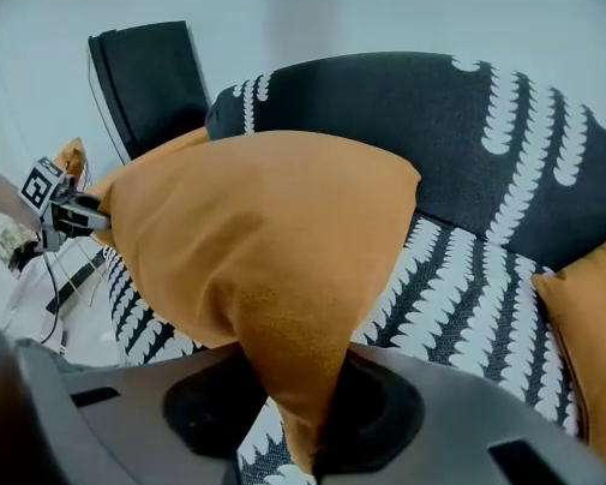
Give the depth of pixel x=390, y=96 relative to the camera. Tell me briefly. About 10.3 inches.
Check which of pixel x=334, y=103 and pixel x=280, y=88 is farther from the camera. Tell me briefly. That's pixel x=280, y=88.
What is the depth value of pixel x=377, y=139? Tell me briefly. Pixel x=377, y=139 sits about 12.3 inches away.
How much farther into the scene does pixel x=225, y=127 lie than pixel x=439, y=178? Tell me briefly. About 11.5 inches.
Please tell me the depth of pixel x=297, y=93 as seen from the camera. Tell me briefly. Looks like 14.5 inches.
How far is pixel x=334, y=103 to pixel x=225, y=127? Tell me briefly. Best guess: 17.0 inches.
